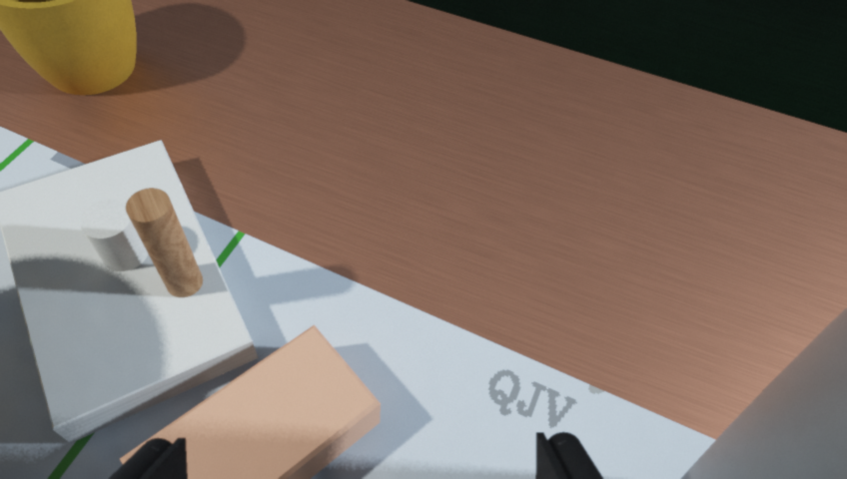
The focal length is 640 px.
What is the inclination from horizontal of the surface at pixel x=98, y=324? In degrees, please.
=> approximately 0°
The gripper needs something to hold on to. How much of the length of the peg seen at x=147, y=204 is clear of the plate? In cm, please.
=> approximately 3.9 cm
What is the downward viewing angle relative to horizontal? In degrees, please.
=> approximately 56°
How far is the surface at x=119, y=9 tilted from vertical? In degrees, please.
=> approximately 3°
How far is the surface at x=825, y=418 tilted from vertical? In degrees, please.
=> approximately 4°
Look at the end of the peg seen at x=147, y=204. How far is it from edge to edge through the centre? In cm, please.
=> approximately 1.1 cm
